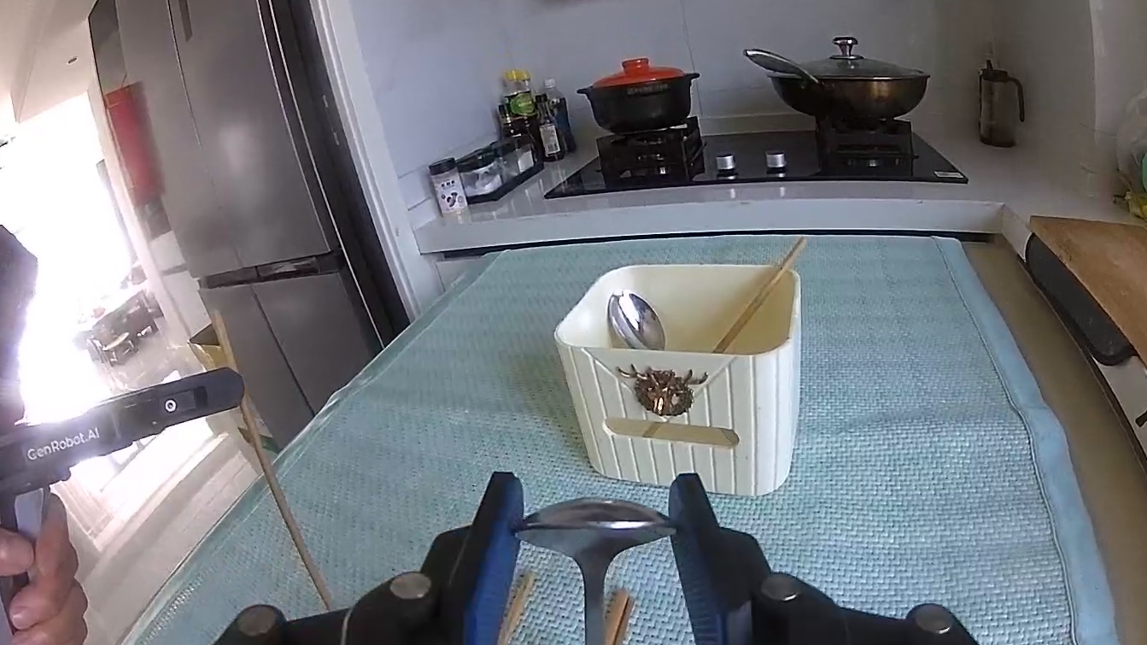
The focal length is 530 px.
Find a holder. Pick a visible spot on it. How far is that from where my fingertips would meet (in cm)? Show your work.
Where the fingertips would meet: pixel (597, 492), depth ≈ 12.9 cm
Holder: pixel (687, 431), depth ≈ 35.0 cm
Forward = object depth - fingertip depth = 35.0 - 12.9 = 22.1 cm
Right of the fingertips ≈ 6.3 cm
Down from the fingertips ≈ 2.1 cm
Straight-line distance = sqrt(forward^2 + right^2 + down^2) = sqrt(22.1^2 + 6.3^2 + 2.1^2) = 23.1 cm
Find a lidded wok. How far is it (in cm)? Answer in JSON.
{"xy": [845, 85], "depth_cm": 72.2}
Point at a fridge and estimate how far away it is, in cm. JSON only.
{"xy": [217, 141], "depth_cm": 96.0}
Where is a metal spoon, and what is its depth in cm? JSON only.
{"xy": [597, 521], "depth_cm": 10.5}
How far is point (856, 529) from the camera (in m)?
0.311
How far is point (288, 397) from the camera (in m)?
1.437
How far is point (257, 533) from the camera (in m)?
0.416
